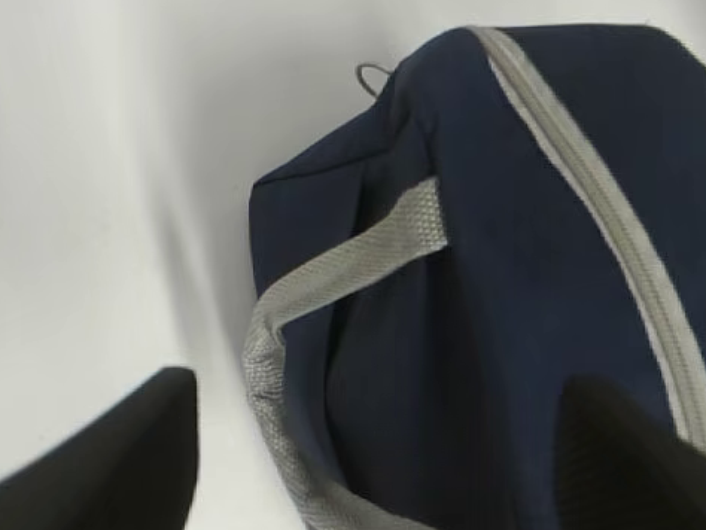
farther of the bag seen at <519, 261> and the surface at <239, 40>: the surface at <239, 40>
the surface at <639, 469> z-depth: 8.9 cm
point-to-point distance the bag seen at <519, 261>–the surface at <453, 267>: 1.9 cm
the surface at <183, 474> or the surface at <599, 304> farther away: the surface at <599, 304>
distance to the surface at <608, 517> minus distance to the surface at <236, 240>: -30.4 cm
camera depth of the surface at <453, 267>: 21.0 cm
